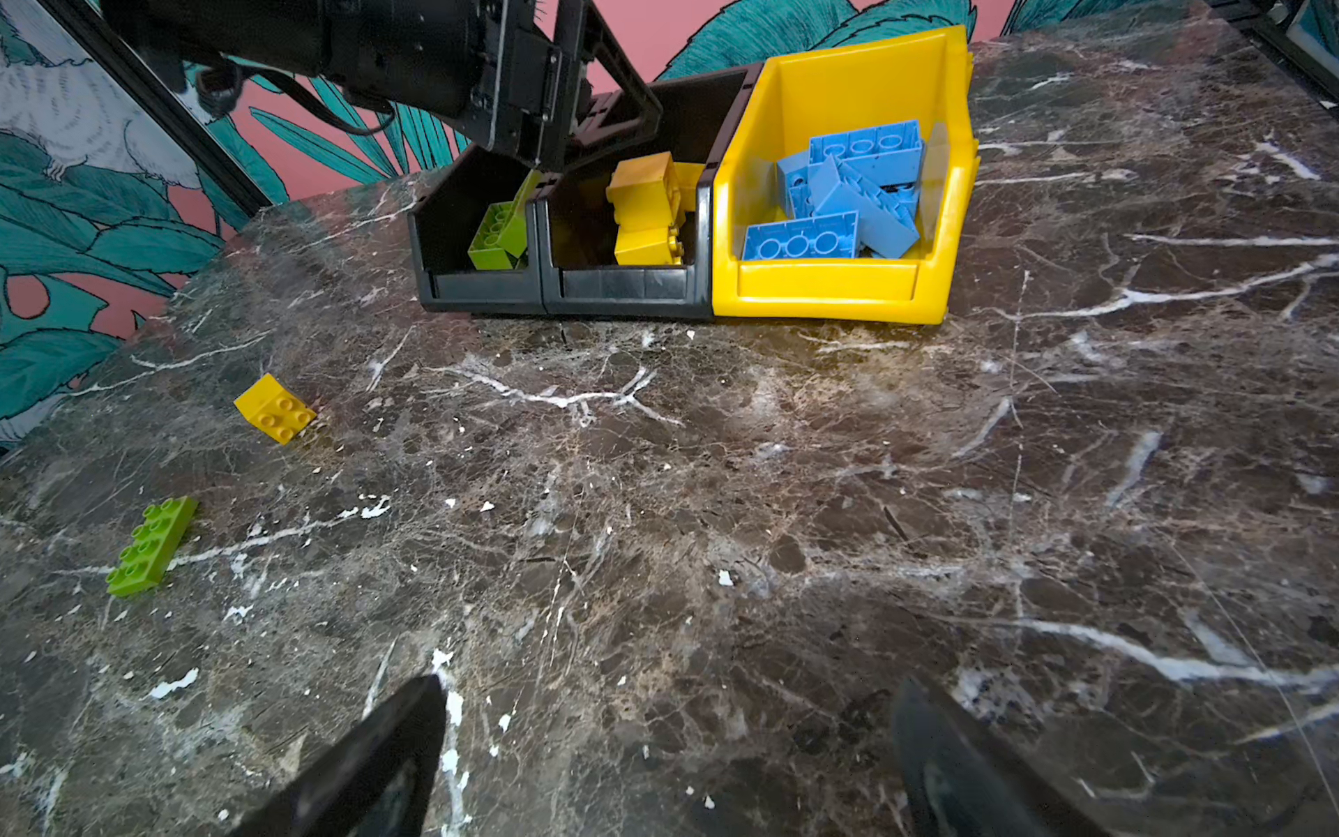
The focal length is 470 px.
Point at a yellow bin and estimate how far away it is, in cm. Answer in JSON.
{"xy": [830, 91], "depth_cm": 31.5}
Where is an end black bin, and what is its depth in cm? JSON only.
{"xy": [485, 176], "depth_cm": 40.1}
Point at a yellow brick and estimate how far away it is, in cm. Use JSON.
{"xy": [272, 408], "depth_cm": 35.3}
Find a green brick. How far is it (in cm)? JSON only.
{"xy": [146, 556], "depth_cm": 32.3}
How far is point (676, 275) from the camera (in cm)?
27.9
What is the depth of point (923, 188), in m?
0.267
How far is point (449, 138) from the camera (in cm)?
62.2
